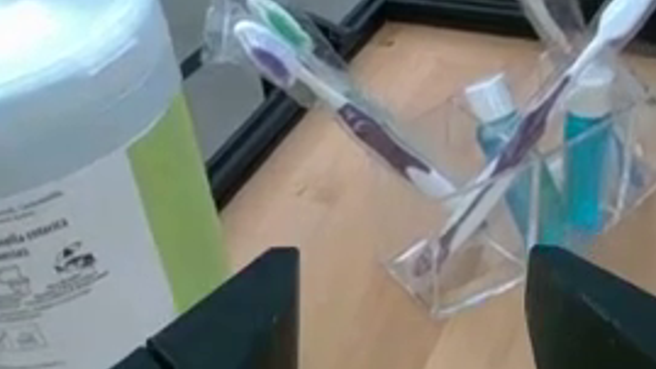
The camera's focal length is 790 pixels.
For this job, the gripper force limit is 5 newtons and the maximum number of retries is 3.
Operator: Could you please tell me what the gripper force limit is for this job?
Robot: It is 5 newtons.
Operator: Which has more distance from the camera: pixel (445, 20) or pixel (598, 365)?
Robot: pixel (445, 20)
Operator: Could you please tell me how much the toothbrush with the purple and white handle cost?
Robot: I'm sorry, but the photo can't tell me what the toothbrush cost.
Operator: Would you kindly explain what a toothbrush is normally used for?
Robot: A toothbrush is normally used for cleaning teeth.
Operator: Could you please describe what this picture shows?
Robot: The picture shows wrapped toothbrushes and small bottles of blue liquid with white caps in a clear holder on a wooden surface, with a large white and green container on the left and dark gripper fingers at the bottom edge.
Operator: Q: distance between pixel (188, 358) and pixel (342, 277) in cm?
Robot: 35.6
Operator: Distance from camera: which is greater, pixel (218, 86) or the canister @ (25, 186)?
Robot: pixel (218, 86)
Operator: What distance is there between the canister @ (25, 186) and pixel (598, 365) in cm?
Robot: 17.3
